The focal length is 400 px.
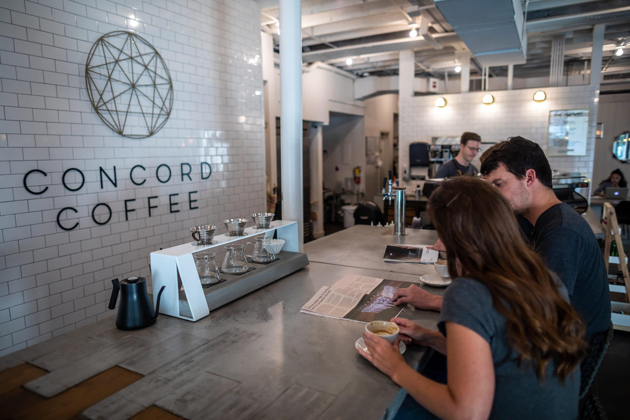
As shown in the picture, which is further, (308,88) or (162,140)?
(308,88)

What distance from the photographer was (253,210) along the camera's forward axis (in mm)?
4879

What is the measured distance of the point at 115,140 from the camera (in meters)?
3.25

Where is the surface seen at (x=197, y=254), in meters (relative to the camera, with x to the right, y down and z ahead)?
(-0.59, 0.22, 1.99)

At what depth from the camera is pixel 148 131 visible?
3523 millimetres

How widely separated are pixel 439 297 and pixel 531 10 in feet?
18.1

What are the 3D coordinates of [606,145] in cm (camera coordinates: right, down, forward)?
(745, -165, 1022)

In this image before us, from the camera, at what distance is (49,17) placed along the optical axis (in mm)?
2785

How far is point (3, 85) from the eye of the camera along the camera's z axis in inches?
101

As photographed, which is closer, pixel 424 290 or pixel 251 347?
pixel 251 347

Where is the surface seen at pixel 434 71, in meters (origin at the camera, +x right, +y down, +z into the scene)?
(2.96, -3.43, 9.88)

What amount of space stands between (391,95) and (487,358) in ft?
36.5

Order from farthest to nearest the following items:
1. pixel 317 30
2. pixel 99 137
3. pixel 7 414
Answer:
pixel 317 30, pixel 99 137, pixel 7 414

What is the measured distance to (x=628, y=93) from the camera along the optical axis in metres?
10.0

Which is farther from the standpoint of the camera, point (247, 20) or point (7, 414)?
point (247, 20)

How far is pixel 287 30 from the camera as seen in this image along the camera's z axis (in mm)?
3186

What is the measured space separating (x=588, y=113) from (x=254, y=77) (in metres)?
5.71

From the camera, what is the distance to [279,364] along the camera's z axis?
1460mm

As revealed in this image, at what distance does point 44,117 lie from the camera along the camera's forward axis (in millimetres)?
2787

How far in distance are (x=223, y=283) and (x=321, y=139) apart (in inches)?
288

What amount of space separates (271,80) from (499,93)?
165 inches

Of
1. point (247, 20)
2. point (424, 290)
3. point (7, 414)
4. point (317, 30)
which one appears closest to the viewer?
point (7, 414)

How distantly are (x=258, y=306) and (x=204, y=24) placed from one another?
325 cm
